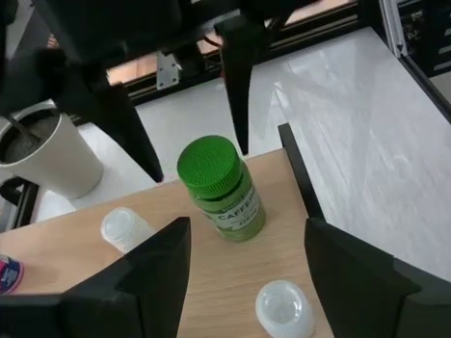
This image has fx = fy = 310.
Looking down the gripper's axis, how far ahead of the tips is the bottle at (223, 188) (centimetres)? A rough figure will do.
10 cm

